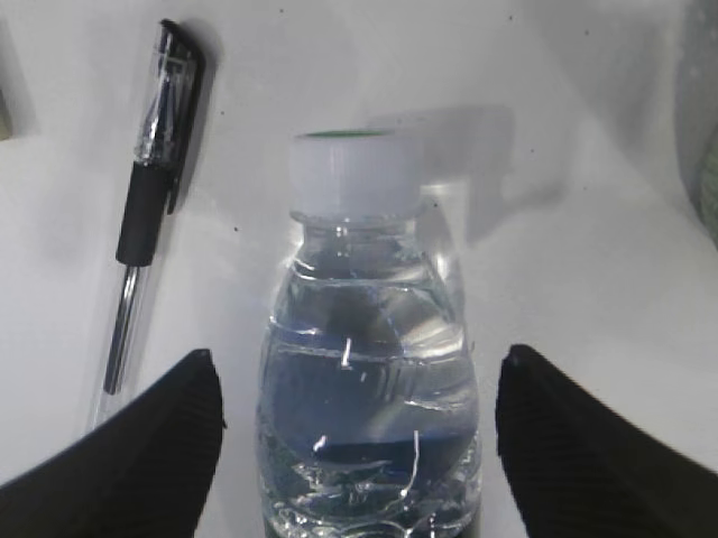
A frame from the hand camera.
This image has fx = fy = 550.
Q1. Which vertical way does the arm shift, in its camera's picture, to aim straight at the bottle at [367, 409]?
1. down 2. up
A1. 1

Q2. Looking at this frame, how far are the fingertips from the white cap?
1. 12.8 cm 2. 6.1 cm
A2. 2

Q3. Give me the side offset to the bottle at [367, 409], measured from the fingertips.
A3. Right: 0.4 cm

Q4. Along the approach vector, what's the offset from the TCP to the bottle at [367, 409]?
1. 0.4 cm 2. 1.4 cm 3. 2.6 cm 4. 0.8 cm
A4. 3

